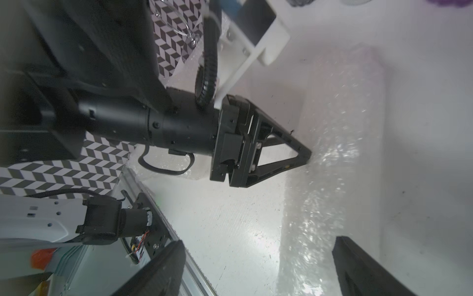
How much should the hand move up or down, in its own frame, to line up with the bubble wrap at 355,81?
You'd move 70 millimeters up.

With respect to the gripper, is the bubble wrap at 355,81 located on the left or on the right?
That's right.

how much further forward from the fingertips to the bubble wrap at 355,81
155 millimeters from the fingertips.

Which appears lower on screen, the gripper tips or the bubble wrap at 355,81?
In the frame, the gripper tips appear lower than the bubble wrap at 355,81.

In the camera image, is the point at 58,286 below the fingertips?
Yes.

